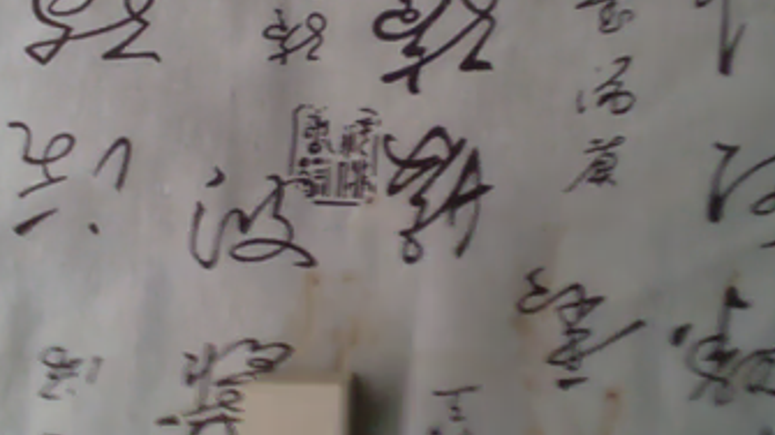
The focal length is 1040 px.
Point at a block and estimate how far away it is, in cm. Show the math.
Position in the image: (294, 424)
Edge pixels: (238, 428), (345, 433)
Size in pixels = sqrt((345 - 238)**2 + (433 - 428)**2) = 107 px
True size ~ 3.3 cm
Distance = focal length * true size / size in pixels = 1040 * 3.3 / 107 = 32.1 cm
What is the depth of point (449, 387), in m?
0.33
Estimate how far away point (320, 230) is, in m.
0.33
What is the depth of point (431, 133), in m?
0.33
